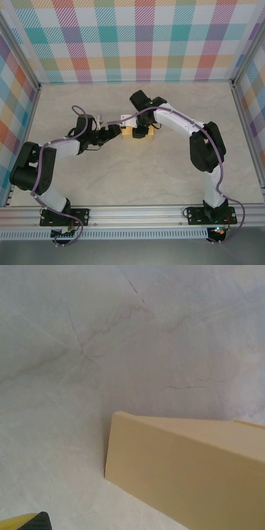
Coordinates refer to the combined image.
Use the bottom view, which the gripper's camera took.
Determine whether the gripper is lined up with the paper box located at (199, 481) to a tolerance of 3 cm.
yes
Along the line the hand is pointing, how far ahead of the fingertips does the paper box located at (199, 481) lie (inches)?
1 in
